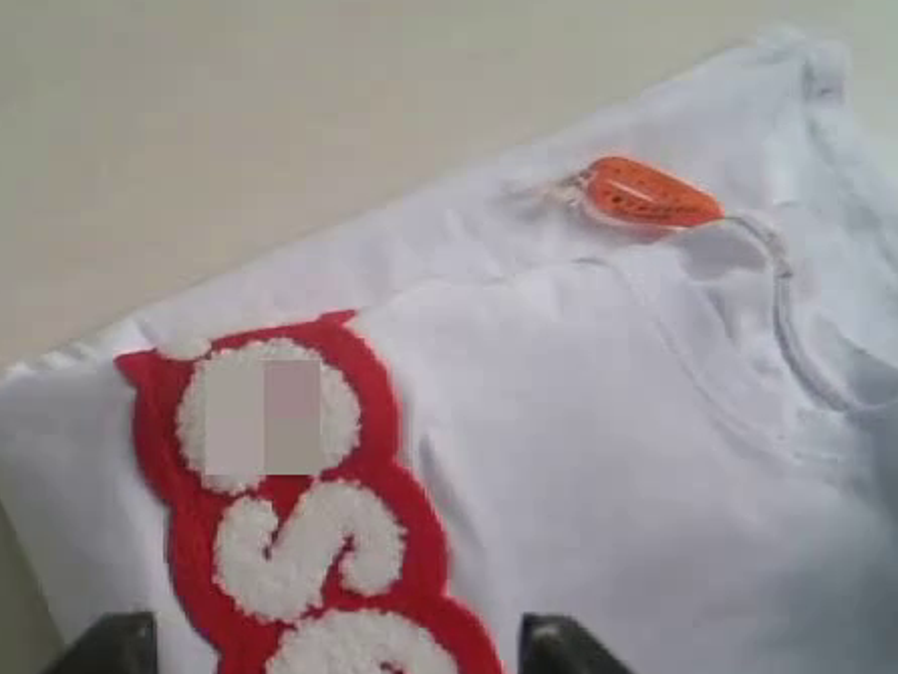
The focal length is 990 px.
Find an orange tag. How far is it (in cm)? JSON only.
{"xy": [645, 192], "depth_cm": 35.8}
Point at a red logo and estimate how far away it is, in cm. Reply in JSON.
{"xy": [309, 570], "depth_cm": 24.4}
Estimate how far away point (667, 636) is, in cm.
28.2
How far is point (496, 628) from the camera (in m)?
0.261
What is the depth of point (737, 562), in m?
0.293
